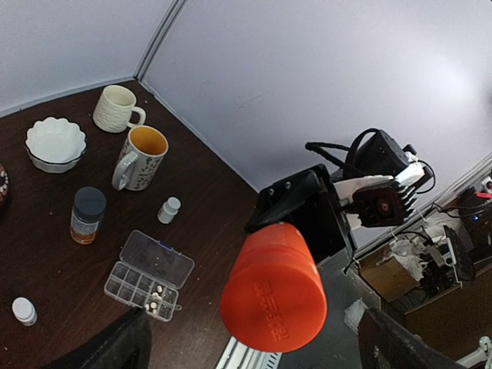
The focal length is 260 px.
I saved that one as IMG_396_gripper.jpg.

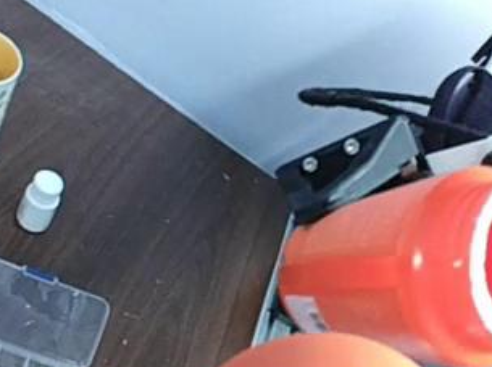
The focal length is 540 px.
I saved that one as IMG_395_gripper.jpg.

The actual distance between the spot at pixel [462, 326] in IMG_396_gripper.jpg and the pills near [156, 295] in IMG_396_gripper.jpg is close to 114.0 in.
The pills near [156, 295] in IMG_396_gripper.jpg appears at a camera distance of 16.4 in.
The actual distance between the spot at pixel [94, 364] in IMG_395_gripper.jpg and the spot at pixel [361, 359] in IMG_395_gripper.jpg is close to 16.7 in.
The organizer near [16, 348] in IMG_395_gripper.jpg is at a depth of 16.0 in.
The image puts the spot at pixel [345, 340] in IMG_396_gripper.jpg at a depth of 25.1 in.
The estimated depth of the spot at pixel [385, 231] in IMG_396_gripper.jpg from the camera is 31.3 in.
